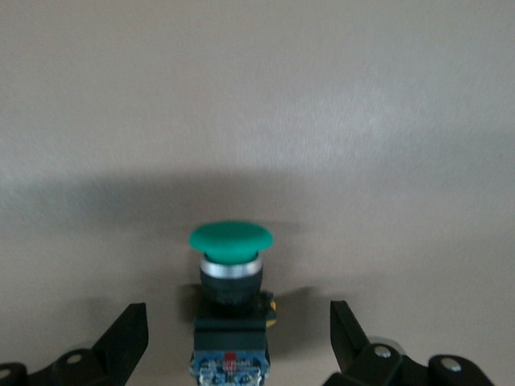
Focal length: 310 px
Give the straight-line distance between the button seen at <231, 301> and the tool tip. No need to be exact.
3cm

